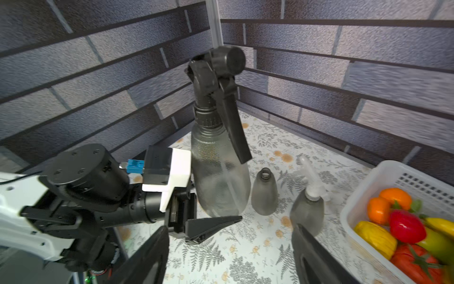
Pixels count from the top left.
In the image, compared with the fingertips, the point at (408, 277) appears lower.
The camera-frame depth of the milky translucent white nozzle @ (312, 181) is 0.336 m.
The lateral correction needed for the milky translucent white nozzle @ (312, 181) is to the right.
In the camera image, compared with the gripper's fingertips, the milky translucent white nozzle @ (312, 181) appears higher.
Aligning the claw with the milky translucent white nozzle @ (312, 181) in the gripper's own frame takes 0.173 m to the right and 0.130 m down.
